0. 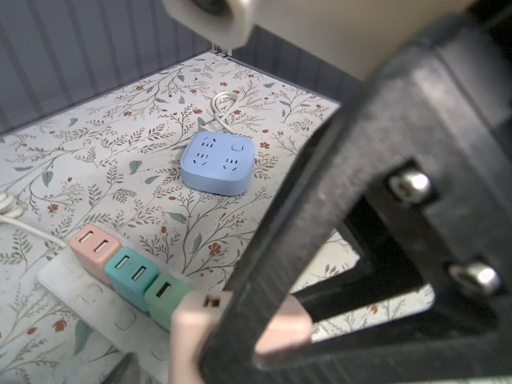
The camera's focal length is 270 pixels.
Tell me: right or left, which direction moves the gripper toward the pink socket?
left
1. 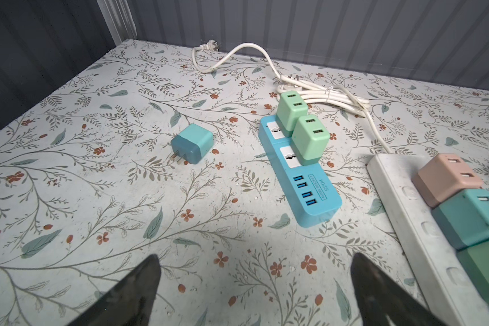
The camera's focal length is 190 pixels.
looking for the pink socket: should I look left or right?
right
